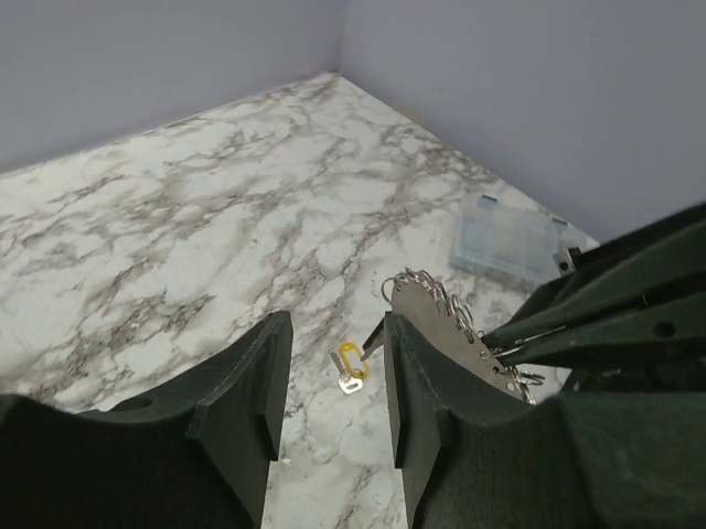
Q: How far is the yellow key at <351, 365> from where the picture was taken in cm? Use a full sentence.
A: The z-distance from the camera to the yellow key at <351, 365> is 49.6 centimetres.
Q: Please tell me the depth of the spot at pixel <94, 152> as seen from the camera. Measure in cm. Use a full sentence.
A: The depth at the spot at pixel <94, 152> is 63.4 centimetres.
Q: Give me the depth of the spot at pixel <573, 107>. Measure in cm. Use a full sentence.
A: From where the picture was taken, the spot at pixel <573, 107> is about 69.8 centimetres away.
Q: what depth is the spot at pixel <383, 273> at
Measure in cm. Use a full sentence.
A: The camera sees the spot at pixel <383, 273> at a depth of 59.6 centimetres.
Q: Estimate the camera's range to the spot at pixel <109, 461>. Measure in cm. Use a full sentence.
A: The spot at pixel <109, 461> appears at a camera distance of 4.9 centimetres.
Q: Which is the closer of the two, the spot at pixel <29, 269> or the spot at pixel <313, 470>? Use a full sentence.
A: Looking at the spot at pixel <29, 269> and the spot at pixel <313, 470>, what sits nearer the lens is the spot at pixel <313, 470>.
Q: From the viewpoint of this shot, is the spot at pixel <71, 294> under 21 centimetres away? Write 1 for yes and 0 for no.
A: 0
